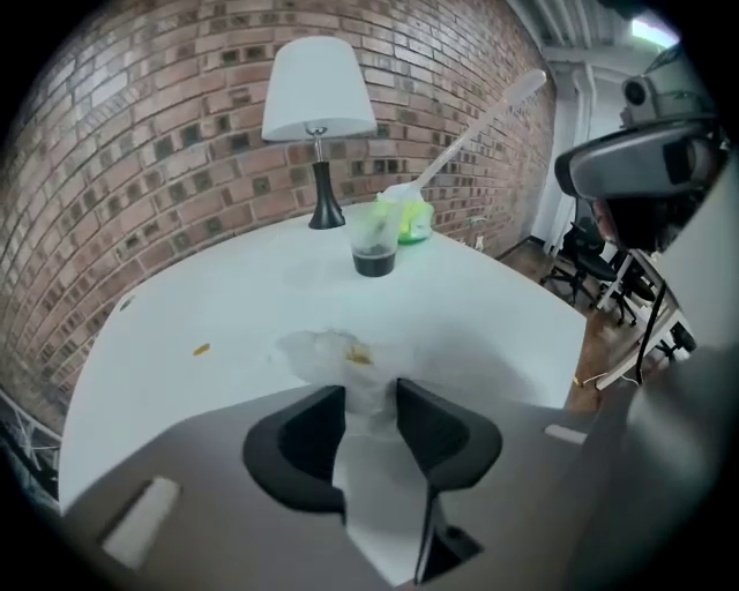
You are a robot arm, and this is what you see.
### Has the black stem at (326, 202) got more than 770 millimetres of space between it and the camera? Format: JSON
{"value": false}

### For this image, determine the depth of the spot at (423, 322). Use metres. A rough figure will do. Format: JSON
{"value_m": 0.15}

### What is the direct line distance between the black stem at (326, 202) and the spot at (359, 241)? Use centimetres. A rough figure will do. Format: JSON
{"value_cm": 22}

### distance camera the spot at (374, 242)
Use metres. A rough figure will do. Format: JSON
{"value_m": 0.19}

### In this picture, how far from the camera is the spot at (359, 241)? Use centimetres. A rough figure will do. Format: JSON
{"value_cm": 19}

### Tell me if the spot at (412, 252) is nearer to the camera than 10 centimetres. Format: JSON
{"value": false}

